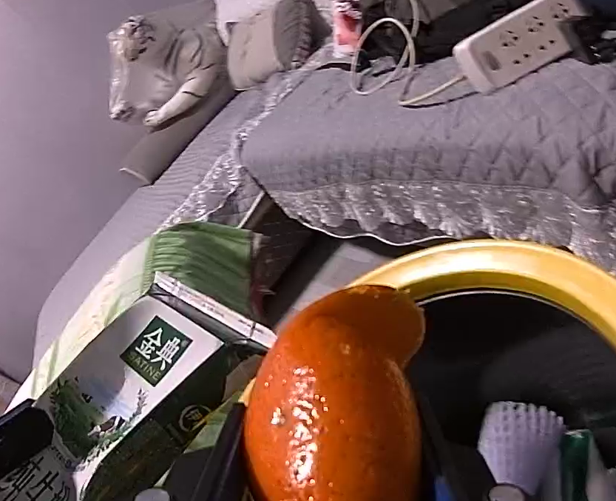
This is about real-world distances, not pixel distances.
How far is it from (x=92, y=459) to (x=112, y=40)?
1.906 meters

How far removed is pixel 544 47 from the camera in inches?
19.28

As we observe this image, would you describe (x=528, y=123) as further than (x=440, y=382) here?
Yes

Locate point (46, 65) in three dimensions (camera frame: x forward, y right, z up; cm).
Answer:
(171.1, -119.2, 87.5)

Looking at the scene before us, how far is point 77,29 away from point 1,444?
7.182 ft

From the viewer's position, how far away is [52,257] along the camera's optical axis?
73.24 inches

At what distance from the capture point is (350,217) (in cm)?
97.4

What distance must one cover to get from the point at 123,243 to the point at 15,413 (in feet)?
4.417

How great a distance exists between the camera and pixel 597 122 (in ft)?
1.317

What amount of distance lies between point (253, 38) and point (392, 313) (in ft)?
5.532

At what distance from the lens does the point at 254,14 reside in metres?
1.603

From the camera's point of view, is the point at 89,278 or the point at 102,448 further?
the point at 89,278

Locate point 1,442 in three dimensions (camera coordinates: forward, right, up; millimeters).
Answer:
(136, -121, -70)

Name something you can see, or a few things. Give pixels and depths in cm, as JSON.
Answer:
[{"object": "carton", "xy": [135, 390], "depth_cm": 17.2}, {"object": "orange peel", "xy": [339, 449], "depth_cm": 8.1}]

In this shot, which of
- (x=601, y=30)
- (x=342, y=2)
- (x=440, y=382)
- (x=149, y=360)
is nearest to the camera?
(x=149, y=360)

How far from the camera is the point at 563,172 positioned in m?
0.442

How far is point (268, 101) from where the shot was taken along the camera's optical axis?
4.360 feet

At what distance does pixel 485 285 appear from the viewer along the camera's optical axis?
0.755ft
